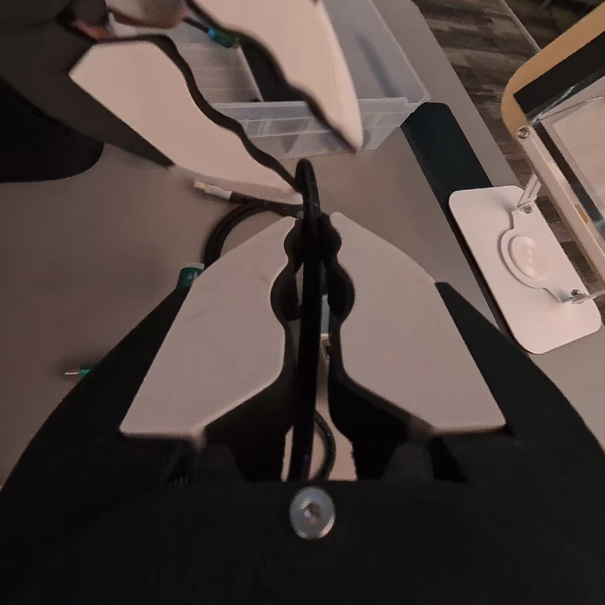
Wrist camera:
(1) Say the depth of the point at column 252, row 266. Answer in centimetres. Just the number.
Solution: 10.3
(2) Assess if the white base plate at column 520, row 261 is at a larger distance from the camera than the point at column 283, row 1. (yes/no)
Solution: yes
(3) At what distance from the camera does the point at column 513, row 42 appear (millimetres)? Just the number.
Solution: 2306
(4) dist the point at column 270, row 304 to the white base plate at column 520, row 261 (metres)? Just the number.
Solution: 0.491
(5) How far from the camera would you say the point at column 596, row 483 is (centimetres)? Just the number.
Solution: 6.0
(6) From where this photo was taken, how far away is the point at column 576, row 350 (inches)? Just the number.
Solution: 18.8
